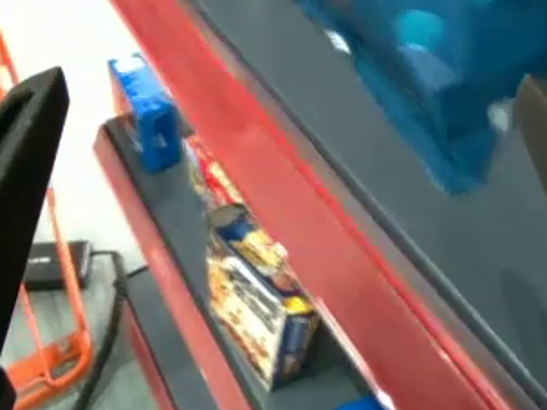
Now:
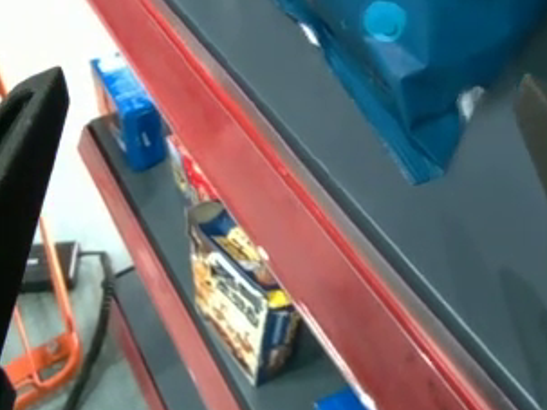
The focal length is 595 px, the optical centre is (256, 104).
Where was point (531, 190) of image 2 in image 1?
out of view
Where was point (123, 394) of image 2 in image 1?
[134, 394]
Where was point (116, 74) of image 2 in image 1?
[133, 75]
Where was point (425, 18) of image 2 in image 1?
[461, 28]
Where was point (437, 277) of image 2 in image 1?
[473, 293]
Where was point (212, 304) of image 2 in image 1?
[227, 308]
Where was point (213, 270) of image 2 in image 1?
[230, 274]
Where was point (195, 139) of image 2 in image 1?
[218, 142]
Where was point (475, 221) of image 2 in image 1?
[511, 236]
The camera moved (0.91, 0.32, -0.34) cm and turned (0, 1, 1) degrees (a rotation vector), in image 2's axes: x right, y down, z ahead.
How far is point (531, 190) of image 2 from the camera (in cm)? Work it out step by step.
Same point in image 1: out of view, so can't triangulate
Depth by eye ~ 24.6 cm
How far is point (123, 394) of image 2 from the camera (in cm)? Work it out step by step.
Same point in image 1: (134, 394)
Lens distortion: small
With the camera's turn undone = (134, 394) rotated by (0, -1, -1) degrees = (128, 397)
Parallax in x = 128 - 123 = 5 px, too small to triangulate
Depth by eye ~ 94.6 cm
